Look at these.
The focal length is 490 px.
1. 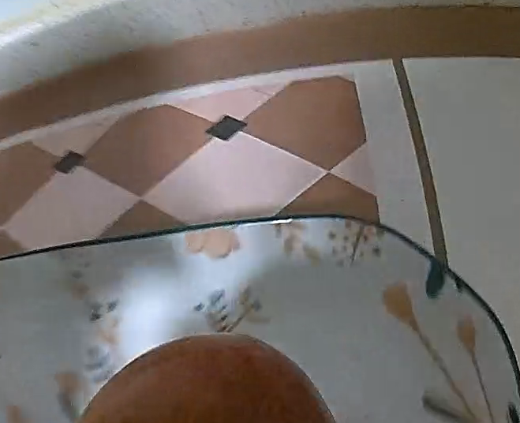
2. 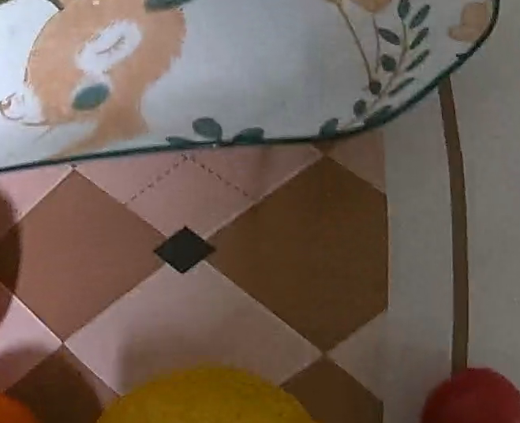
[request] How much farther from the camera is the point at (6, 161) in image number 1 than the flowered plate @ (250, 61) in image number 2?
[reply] 8.9 centimetres
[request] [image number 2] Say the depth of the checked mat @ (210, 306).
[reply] 14.1 centimetres
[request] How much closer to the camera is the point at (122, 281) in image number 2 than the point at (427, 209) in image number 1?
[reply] 3.3 centimetres
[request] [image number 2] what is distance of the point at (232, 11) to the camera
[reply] 15.8 centimetres
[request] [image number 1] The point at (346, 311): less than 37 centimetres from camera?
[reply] yes
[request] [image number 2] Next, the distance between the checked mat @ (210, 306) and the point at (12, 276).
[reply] 7.3 centimetres
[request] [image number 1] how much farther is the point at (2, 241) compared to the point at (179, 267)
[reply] 4.9 centimetres
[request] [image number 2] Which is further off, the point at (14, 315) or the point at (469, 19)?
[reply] the point at (14, 315)
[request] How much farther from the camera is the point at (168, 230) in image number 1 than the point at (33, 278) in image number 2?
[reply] 3.9 centimetres
